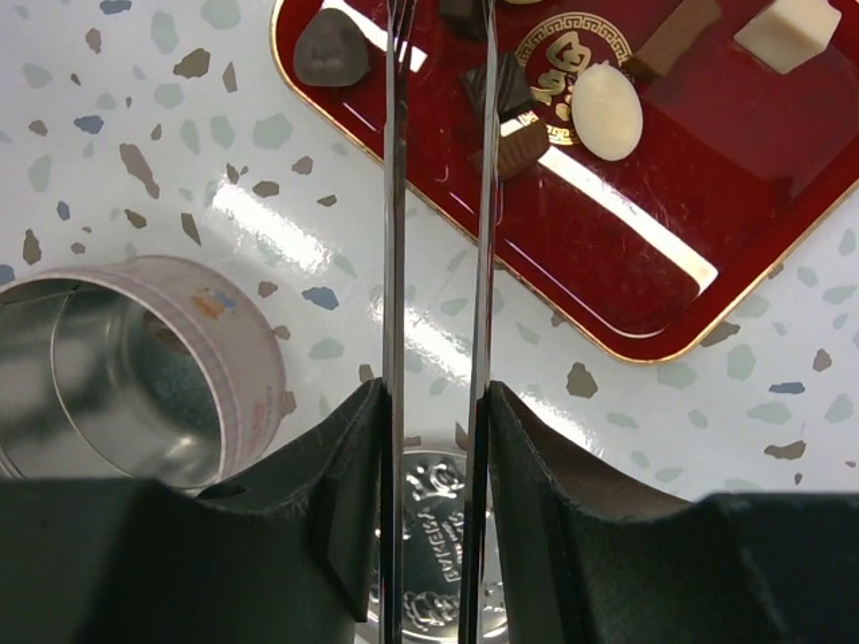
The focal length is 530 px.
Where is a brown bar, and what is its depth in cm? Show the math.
Location: (678, 38)
Edges: (661, 25), (687, 50)
Apparent size = sqrt((687 - 661)^2 + (50 - 25)^2) = 36 px
True size: about 1.5 cm
Depth = focal length * true size / apparent size = 530 * 1.5 / 36 = 22.1 cm
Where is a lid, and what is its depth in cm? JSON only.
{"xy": [436, 564], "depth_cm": 30.3}
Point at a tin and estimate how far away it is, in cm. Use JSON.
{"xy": [121, 376], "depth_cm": 29.9}
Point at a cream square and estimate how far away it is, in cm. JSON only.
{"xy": [796, 30], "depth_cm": 20.1}
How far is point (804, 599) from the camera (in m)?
0.03
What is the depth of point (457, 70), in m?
0.24
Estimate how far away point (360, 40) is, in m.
0.22
